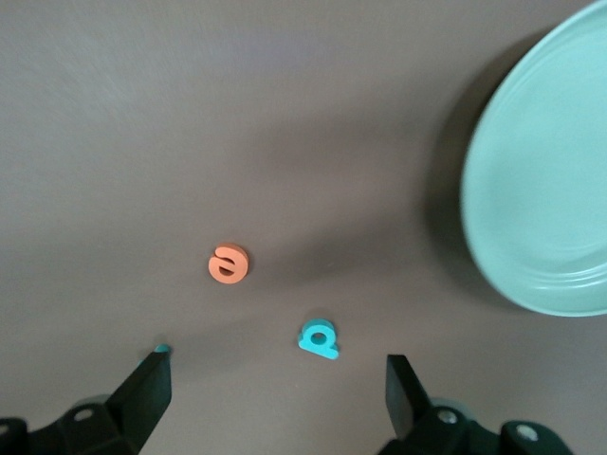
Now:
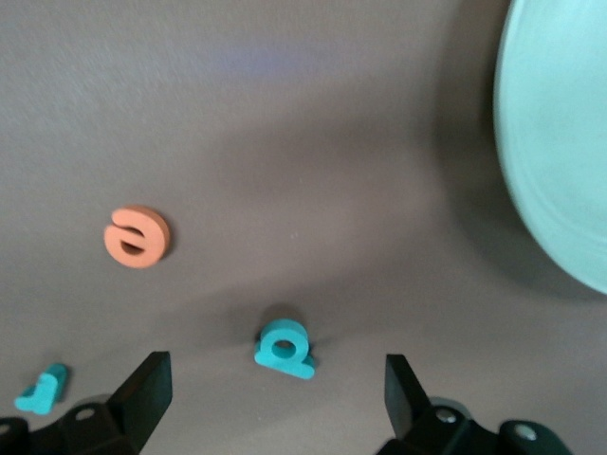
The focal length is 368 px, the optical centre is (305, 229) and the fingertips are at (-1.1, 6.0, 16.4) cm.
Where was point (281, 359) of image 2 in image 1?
[316, 345]
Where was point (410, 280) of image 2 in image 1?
[404, 294]
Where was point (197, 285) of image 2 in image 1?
[265, 295]
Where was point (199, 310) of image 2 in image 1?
[265, 311]
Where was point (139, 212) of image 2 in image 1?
[232, 248]
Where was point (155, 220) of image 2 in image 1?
[241, 253]
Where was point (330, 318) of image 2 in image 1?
[350, 318]
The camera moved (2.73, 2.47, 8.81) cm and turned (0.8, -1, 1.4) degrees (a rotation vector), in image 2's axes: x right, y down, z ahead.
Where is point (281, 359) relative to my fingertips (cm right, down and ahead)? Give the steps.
Same point in image 1: (316, 345)
Lens distortion: small
With the camera's turn undone = (316, 345) rotated by (-0.8, 1, -1.4) degrees = (325, 350)
Parallax in x = 325 − 281 = 44 px
Pixels from centre = 325 − 305 = 20 px
Depth = (focal length × move right − pixels from centre × move ahead) ÷ parallax = (368 × 2.73 − 20 × 8.81) ÷ 44 = (1004.64 − 176.2) ÷ 44 = 828.44 ÷ 44 = 18.8 cm
Right of the camera = (x − centre x) × depth ÷ focal length = (281 − 305) × 18.8 ÷ 368 = -1.2 cm
Down from the camera = (y − centre y) × depth ÷ focal length = (359 − 229) × 18.8 ÷ 368 = 6.6 cm
From the fingertips = (right, down, depth) − fingertips = (-1.2, 6.6, 18.8) − (-1.1, 6.0, 16.4) = (-0.1, 0.6, 2.4) cm
Between the fingers? no
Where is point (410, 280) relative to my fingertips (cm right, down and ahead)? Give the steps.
Same point in image 1: (404, 294)
Lens distortion: small
With the camera's turn undone = (404, 294) rotated by (-0.8, 1, -1.4) degrees = (413, 297)
Parallax in y = 297 − 280 = 17 px
Pixels from centre = 297 − 229 = 68 px
Depth = (focal length × move down − pixels from centre × move ahead) ÷ parallax = (368 × 2.47 − 68 × 8.81) ÷ 17 = (908.96 − 599.08) ÷ 17 = 309.88 ÷ 17 = 18.2 cm
Right of the camera = (x − centre x) × depth ÷ focal length = (410 − 305) × 18.2 ÷ 368 = 5.2 cm
Down from the camera = (y − centre y) × depth ÷ focal length = (280 − 229) × 18.2 ÷ 368 = 2.5 cm
From the fingertips = (right, down, depth) − fingertips = (5.2, 2.5, 18.2) − (-1.1, 6.0, 16.4) = (6.3, -3.5, 1.8) cm
Between the fingers? no
